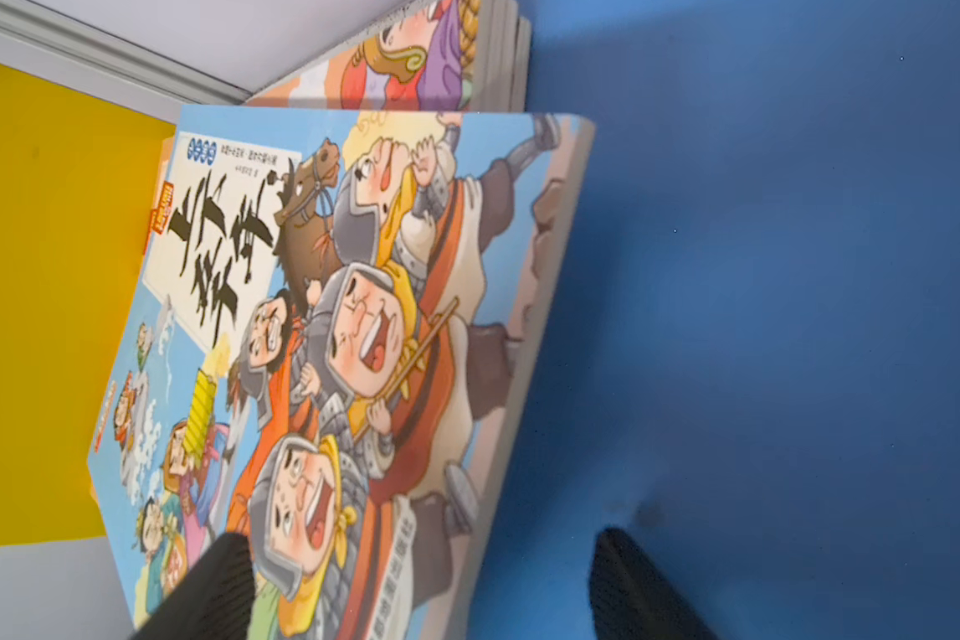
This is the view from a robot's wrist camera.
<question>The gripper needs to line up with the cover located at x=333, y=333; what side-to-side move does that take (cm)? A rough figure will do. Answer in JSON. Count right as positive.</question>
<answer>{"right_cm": -2}</answer>
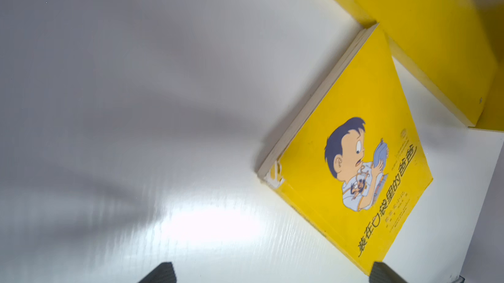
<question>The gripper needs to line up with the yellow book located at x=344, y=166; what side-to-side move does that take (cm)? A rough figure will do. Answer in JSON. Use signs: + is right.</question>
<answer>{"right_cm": 6}</answer>
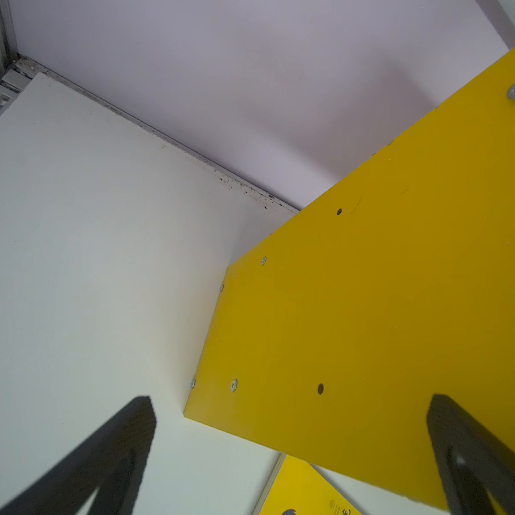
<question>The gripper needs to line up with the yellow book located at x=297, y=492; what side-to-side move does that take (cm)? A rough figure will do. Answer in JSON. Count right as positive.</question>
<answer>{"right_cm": 1}</answer>
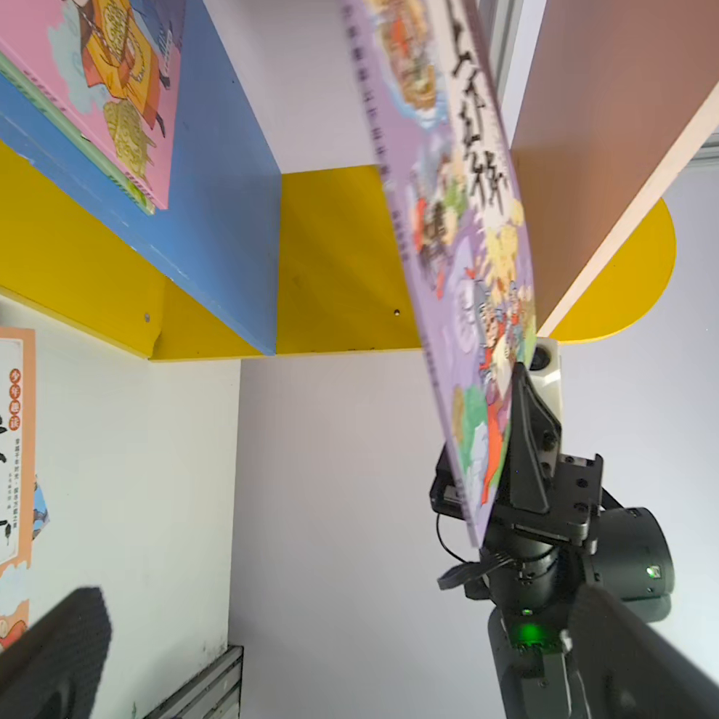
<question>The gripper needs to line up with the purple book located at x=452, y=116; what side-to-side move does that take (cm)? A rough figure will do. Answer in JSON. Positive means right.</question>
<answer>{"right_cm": 4}</answer>
